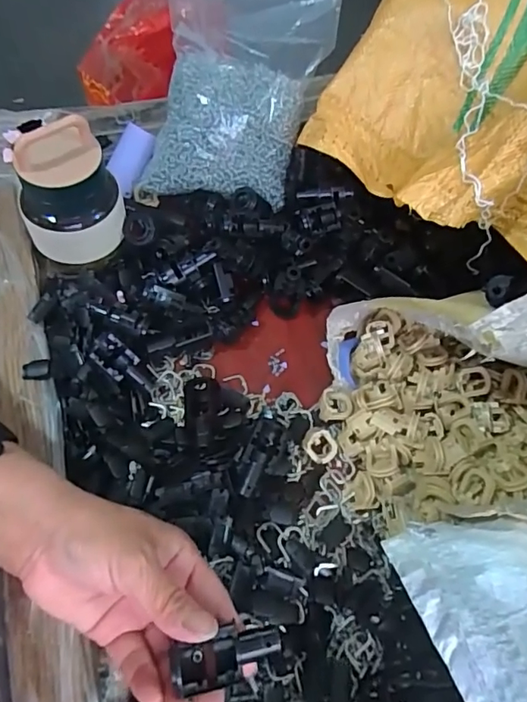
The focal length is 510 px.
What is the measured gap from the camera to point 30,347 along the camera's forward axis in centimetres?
38.1

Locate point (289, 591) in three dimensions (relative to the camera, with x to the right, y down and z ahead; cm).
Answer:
(1.5, 15.0, 34.0)

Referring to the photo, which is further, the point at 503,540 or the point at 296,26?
the point at 296,26

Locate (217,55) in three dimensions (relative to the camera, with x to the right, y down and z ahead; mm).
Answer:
(-40, -252, 400)

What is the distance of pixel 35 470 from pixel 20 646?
0.361 ft

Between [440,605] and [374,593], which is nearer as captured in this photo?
[440,605]

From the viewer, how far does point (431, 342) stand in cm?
40.4

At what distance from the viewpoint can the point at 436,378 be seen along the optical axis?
15.09 inches

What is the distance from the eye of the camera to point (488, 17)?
356mm

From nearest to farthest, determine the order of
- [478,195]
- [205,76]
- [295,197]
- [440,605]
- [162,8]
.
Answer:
1. [440,605]
2. [478,195]
3. [205,76]
4. [295,197]
5. [162,8]

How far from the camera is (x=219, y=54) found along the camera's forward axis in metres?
0.40

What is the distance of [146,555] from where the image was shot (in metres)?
0.26

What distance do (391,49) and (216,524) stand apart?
0.38 metres

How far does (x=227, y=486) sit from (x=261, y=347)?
0.387 ft

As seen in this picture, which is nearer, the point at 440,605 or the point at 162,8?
the point at 440,605

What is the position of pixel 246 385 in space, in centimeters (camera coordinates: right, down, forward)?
(-1.5, 2.4, 41.0)

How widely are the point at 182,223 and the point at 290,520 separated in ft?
0.86

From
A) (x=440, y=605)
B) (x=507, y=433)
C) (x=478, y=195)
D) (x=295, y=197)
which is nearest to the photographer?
(x=440, y=605)

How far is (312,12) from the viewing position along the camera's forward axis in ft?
1.37

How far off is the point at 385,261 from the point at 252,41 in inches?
8.88

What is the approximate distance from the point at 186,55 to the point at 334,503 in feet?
1.25

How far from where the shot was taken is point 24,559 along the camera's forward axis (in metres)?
0.27

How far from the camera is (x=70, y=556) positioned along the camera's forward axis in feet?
0.87
